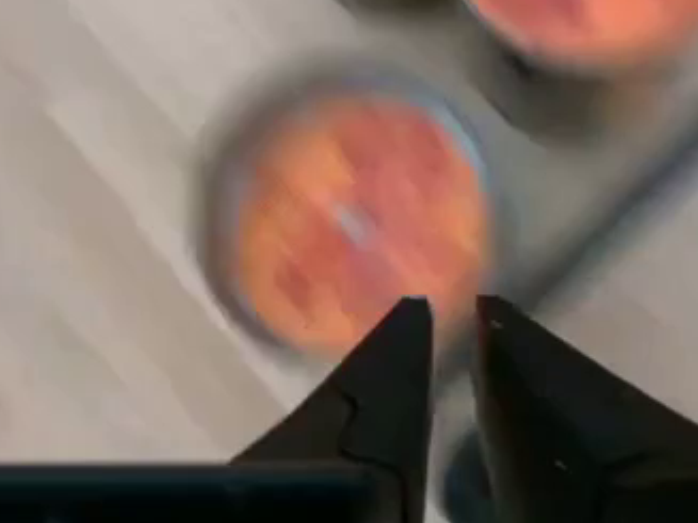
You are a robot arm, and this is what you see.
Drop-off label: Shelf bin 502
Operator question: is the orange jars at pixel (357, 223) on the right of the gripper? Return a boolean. false
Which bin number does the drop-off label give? The drop-off label gives bin number 502.
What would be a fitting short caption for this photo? Gripper above blurry round containers
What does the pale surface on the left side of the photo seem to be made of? It seems to be made of wood or a wood-look laminate.
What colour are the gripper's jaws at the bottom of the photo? Black
